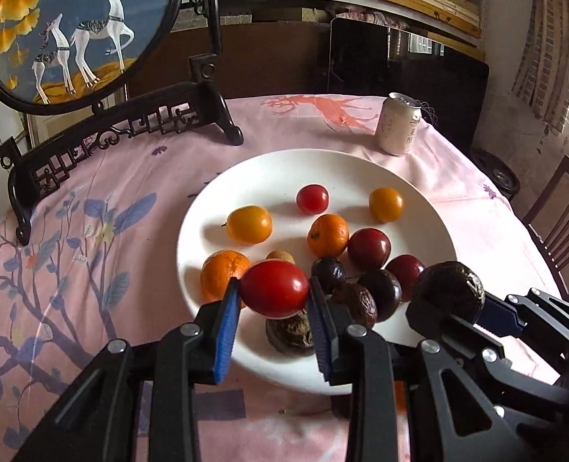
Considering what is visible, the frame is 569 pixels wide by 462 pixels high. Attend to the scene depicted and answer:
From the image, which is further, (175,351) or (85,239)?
(85,239)

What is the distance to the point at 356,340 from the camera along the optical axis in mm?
75

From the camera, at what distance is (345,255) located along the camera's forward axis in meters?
0.226

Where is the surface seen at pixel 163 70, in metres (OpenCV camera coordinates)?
(-0.494, -0.661, 0.781)

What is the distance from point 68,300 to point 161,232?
0.131 metres

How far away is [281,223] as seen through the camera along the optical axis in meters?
0.247

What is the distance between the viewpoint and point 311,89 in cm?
94.6

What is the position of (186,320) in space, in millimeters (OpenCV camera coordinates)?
(-78, 73, 181)

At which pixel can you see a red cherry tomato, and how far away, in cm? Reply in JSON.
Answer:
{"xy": [274, 293], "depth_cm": 10.6}

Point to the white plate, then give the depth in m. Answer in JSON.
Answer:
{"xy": [232, 190], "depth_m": 0.250}

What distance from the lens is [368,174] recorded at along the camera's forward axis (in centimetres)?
27.9

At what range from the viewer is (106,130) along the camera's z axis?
27.3 cm

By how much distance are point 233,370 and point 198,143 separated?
1.043 ft

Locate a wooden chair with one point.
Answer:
(563,222)

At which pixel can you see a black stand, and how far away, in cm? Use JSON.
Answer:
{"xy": [207, 102], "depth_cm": 33.4}

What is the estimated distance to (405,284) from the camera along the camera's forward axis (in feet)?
0.584

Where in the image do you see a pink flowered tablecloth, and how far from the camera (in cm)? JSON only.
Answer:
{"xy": [70, 247], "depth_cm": 21.4}

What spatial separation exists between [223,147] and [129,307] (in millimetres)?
258

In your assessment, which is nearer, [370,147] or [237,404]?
[237,404]

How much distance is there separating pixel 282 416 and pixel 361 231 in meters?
0.161

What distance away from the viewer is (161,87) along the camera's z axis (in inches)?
32.98

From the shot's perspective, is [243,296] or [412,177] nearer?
[243,296]
